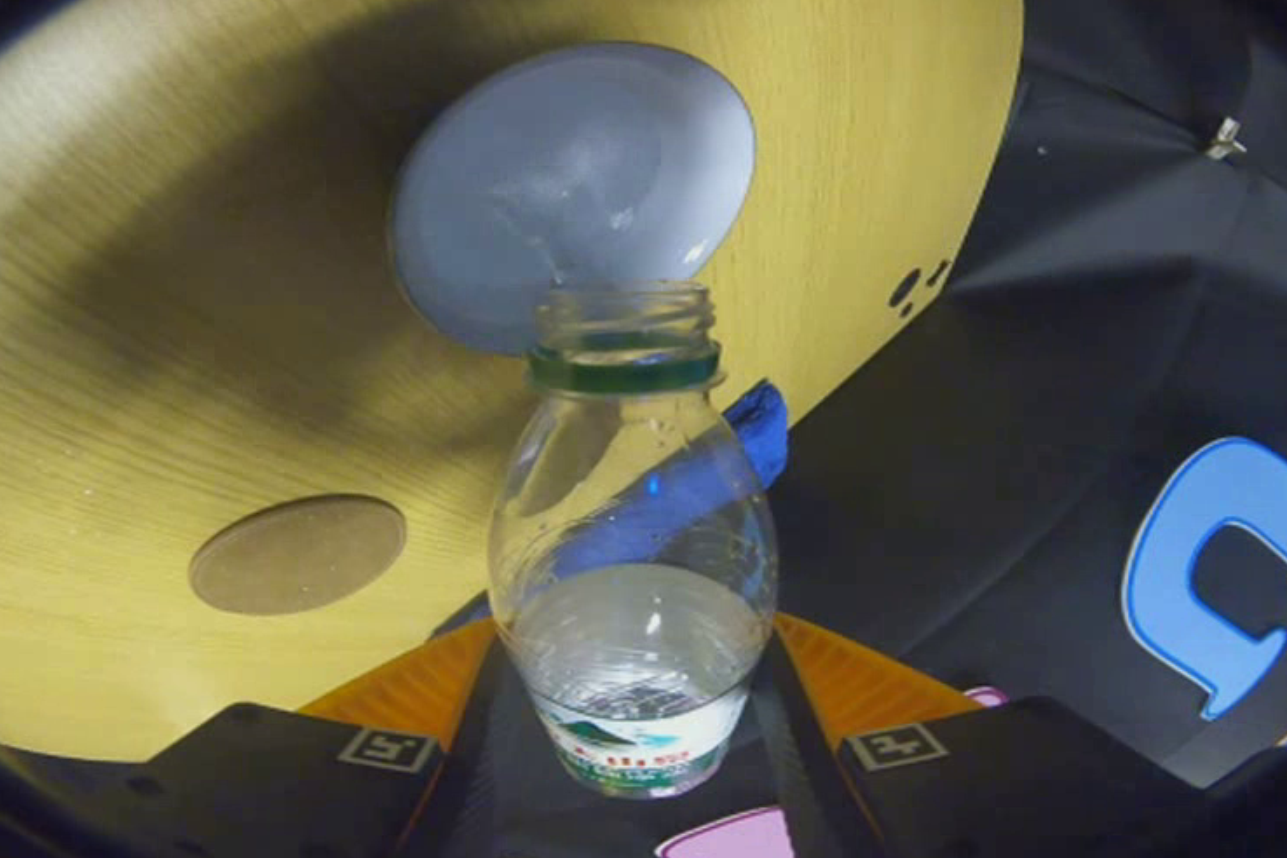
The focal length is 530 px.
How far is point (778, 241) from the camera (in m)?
0.24
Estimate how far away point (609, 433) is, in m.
0.10
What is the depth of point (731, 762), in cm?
38.7
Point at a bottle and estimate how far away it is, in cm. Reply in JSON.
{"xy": [628, 544], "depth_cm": 9.7}
